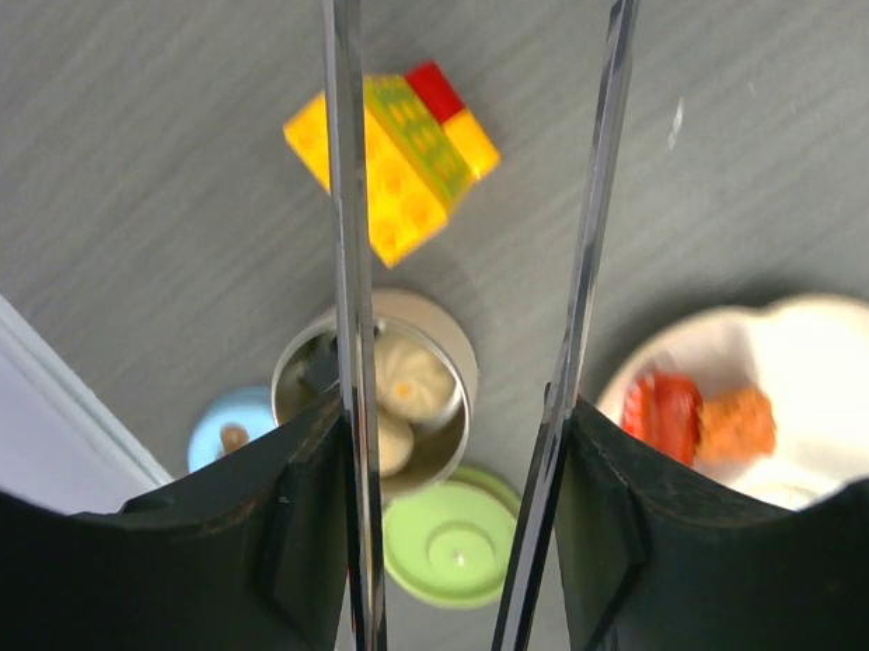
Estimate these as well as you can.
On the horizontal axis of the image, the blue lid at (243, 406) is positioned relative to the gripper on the left.
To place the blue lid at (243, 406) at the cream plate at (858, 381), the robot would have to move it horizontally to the right in the image.
